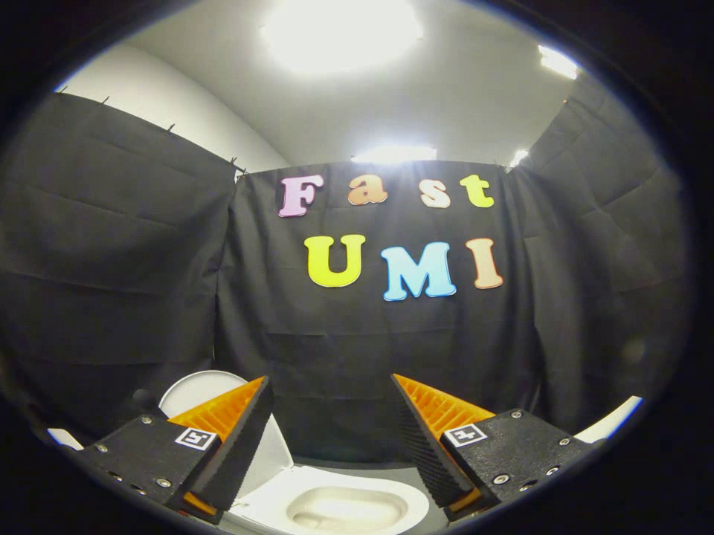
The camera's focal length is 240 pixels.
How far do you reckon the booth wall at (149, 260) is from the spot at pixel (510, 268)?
About 1754 millimeters.

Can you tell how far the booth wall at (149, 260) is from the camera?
About 805 millimeters.

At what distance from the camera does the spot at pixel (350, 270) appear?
About 1231 millimeters.

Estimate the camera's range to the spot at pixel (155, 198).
About 865 millimeters.

